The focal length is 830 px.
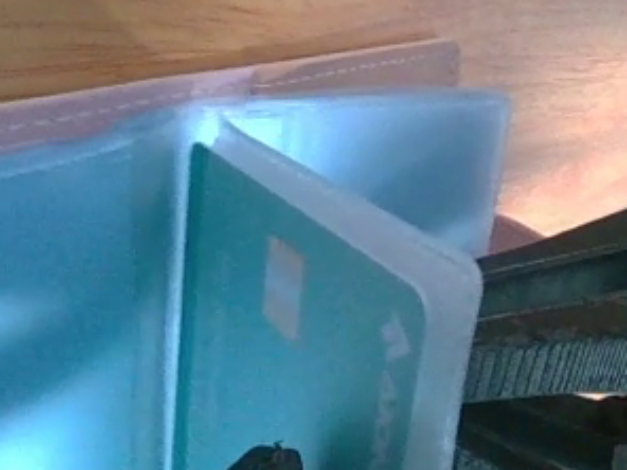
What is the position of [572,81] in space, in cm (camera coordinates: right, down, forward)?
(7.2, -4.3, 22.1)

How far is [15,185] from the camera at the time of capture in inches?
4.04

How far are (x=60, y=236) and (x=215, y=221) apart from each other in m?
0.019

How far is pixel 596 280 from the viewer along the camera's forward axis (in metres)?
0.134

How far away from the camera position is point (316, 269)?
9.1cm

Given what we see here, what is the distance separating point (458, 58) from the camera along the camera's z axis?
0.171 metres

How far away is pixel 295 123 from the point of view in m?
0.133

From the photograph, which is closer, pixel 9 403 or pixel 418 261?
pixel 418 261

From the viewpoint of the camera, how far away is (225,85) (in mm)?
123

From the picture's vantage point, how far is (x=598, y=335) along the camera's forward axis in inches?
4.27

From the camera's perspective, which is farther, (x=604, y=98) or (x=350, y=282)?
(x=604, y=98)

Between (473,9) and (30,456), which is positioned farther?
(473,9)

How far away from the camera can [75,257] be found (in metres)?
0.111

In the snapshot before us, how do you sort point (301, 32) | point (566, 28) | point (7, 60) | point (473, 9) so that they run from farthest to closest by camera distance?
point (566, 28) → point (473, 9) → point (301, 32) → point (7, 60)

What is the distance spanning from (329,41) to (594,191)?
15.3 cm

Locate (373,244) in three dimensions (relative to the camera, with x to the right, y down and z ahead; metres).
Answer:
(0.006, 0.001, 0.083)

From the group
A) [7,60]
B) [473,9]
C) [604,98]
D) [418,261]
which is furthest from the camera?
[604,98]

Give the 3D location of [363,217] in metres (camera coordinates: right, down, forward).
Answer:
(0.005, -0.002, 0.088)

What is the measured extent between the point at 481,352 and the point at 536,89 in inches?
4.33

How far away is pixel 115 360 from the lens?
121mm

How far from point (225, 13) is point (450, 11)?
60 mm

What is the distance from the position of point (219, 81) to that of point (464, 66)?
0.233 feet

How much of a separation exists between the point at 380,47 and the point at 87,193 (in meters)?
0.064
